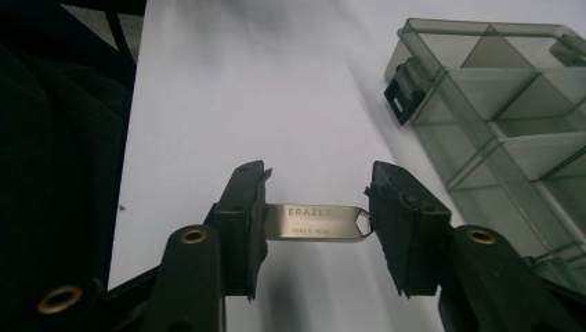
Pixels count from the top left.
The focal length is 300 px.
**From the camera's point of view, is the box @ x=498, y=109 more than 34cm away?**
nope

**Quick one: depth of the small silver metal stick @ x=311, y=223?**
about 8.9cm

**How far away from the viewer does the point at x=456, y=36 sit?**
about 19.8cm

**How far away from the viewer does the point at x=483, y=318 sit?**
about 5.0cm

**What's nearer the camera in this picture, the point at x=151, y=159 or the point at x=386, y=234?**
the point at x=386, y=234

